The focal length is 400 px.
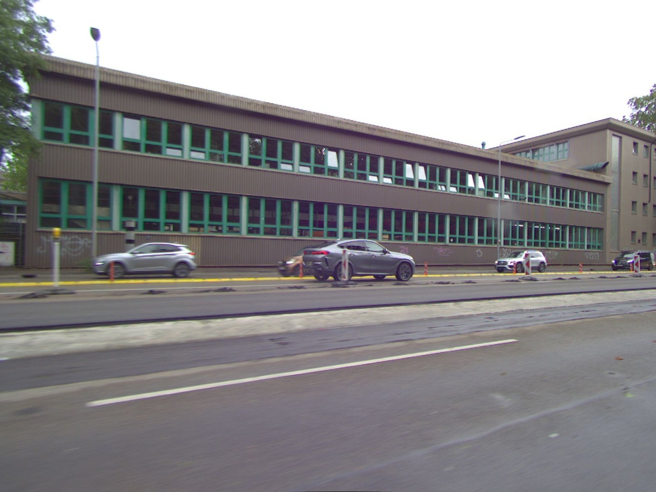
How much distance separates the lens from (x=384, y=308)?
892 centimetres

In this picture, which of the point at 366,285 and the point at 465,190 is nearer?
the point at 366,285

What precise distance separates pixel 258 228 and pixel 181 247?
8.75 m

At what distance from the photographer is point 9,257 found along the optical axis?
2063 centimetres

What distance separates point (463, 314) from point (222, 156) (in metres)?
20.9

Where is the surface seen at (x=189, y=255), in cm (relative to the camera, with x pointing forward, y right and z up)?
(1866, -629, -41)

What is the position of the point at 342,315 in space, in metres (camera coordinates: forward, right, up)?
(8.08, 0.29, -1.35)

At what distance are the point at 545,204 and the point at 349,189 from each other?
24.3m

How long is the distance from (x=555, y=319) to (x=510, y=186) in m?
34.5

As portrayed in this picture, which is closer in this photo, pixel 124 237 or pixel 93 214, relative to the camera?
pixel 93 214

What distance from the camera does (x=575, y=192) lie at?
49.6 m

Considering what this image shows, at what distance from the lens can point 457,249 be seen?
35.5 meters

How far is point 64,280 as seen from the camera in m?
12.2

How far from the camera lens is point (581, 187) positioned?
1767 inches

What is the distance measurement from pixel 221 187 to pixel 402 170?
48.4 ft

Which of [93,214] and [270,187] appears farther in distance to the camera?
[270,187]

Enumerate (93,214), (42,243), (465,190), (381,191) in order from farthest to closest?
(465,190) > (381,191) > (42,243) > (93,214)

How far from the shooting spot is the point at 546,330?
22.5 feet

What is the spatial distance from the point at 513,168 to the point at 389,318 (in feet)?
120

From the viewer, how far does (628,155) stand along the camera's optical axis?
163ft

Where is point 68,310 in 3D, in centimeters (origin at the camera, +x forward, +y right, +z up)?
(729, -456, -110)

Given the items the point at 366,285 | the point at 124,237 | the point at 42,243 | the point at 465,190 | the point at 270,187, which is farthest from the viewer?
the point at 465,190

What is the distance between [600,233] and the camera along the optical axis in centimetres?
4688
